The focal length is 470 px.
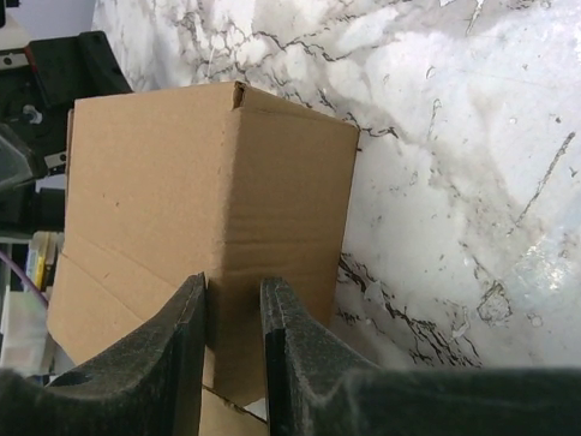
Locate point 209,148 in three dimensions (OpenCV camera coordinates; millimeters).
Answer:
(-25, -21, 145)

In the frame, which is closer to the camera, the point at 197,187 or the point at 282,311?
the point at 282,311

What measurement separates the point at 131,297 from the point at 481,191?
5.33 inches

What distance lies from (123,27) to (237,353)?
19.18 inches

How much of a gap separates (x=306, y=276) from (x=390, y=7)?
0.093m

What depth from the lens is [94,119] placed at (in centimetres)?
23.1

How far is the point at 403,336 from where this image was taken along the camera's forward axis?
5.71 inches

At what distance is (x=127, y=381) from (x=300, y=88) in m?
0.157

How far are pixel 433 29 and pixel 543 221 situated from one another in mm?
65

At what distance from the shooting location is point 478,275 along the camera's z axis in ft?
0.409

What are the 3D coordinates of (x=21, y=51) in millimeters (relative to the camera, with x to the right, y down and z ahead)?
(-207, -129, 349)

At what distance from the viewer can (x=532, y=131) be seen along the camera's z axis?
0.115 metres

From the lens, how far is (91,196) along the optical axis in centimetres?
23.0

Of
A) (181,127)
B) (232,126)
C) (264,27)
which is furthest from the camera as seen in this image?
(264,27)

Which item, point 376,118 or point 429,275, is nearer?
point 429,275

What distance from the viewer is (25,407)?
0.108ft

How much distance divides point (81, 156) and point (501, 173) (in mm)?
208

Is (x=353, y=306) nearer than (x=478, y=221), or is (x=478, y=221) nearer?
(x=478, y=221)

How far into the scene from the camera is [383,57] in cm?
15.9

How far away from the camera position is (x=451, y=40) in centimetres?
13.5

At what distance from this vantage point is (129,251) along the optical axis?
191 mm

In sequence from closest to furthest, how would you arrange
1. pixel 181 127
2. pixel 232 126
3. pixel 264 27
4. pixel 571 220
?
pixel 571 220 < pixel 232 126 < pixel 181 127 < pixel 264 27

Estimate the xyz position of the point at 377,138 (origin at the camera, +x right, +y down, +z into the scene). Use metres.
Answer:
(0.029, -0.026, 0.159)
